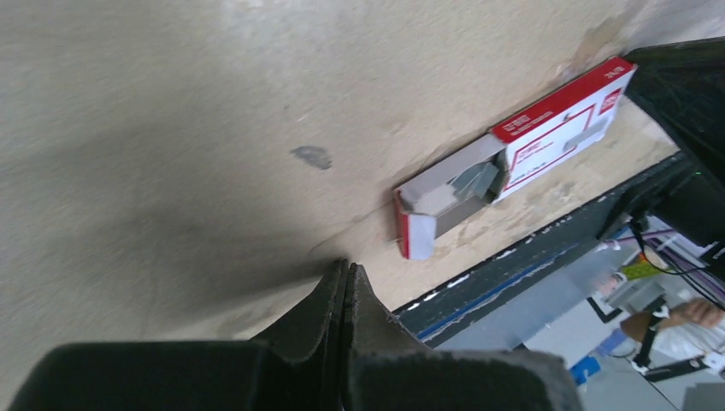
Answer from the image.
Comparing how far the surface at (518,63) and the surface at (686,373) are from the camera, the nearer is the surface at (518,63).
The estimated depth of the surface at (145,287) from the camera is 10 cm.
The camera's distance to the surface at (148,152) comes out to 7 cm.
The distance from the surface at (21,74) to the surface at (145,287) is 6 cm.
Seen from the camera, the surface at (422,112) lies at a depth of 11 cm.
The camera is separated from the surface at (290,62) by 8 cm.
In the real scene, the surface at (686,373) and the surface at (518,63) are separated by 144 cm, point to point.
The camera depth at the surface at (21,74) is 6 cm.
